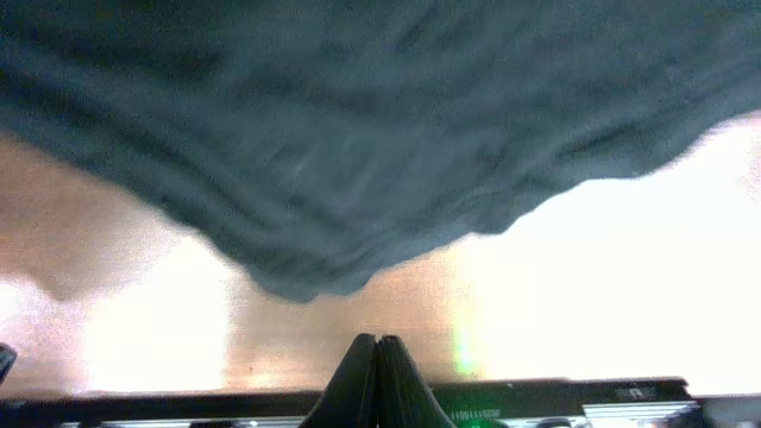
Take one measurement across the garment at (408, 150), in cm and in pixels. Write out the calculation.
Actual size ~ 22.1 cm
Edge pixels: (45, 150), (684, 150)
Apparent size = 684 - 45 = 639 px
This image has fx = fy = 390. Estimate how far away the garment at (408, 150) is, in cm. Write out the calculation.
Depth = focal length * actual size / apparent size = 390 * 22.1 / 639 = 13.5 cm
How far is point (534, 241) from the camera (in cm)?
17.4
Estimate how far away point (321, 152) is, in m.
0.133
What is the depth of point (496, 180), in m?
0.144
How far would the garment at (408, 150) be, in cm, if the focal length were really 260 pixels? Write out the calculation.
Depth = focal length * actual size / apparent size = 260 * 22.1 / 639 = 9.0 cm
